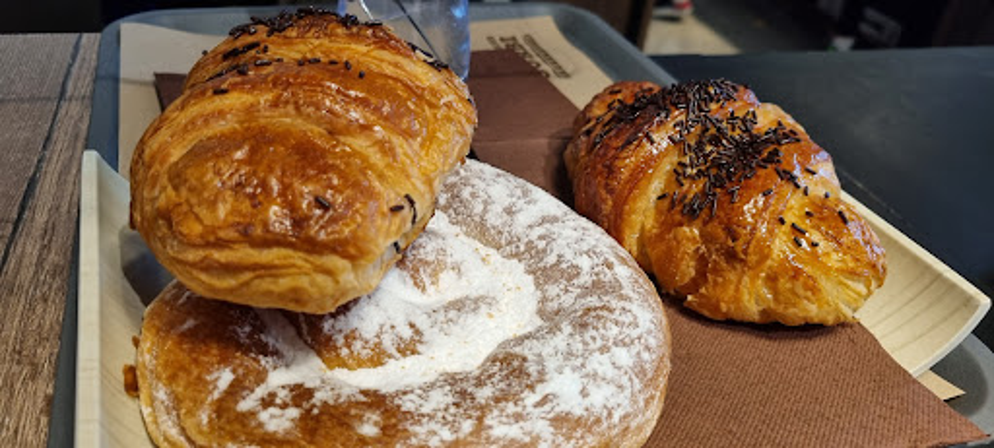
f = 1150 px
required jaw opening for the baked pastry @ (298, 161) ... 88 mm
